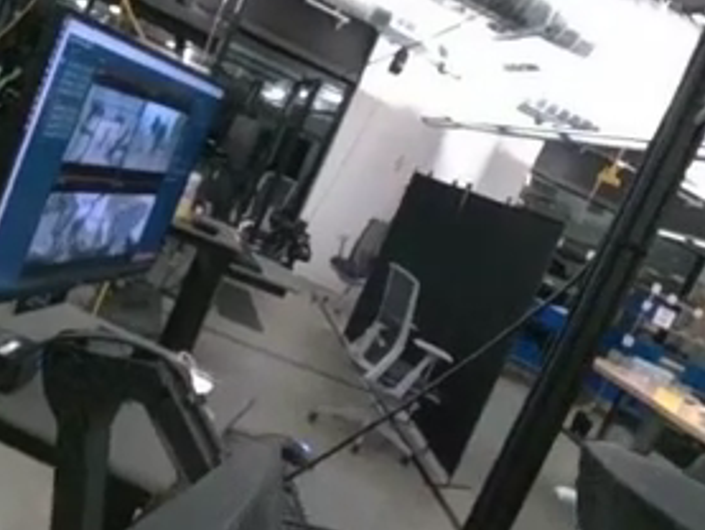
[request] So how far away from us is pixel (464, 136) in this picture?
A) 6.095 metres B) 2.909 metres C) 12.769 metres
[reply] A) 6.095 metres
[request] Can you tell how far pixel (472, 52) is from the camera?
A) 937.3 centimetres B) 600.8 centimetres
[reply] B) 600.8 centimetres
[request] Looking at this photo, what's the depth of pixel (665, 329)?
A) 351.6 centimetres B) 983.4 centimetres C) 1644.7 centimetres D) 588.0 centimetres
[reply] D) 588.0 centimetres
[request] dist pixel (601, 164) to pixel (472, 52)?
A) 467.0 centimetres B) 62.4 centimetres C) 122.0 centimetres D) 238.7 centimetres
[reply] C) 122.0 centimetres
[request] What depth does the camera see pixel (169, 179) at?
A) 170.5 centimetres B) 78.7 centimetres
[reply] A) 170.5 centimetres
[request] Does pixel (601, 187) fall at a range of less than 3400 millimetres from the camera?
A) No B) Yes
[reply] A) No
